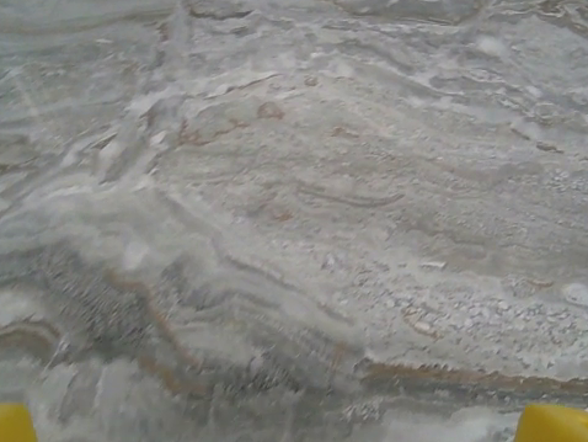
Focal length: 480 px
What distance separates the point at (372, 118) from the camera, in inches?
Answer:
Looks like 10.2in.
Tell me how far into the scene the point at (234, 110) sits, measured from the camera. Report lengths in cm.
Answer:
26.7cm from the camera.
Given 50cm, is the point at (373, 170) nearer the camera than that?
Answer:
Yes.
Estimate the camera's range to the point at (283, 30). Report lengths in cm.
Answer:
It's 31.9cm away.
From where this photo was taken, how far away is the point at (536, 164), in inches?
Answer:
It's 9.2in away.
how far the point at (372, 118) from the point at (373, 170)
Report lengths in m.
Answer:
Close to 0.038m.
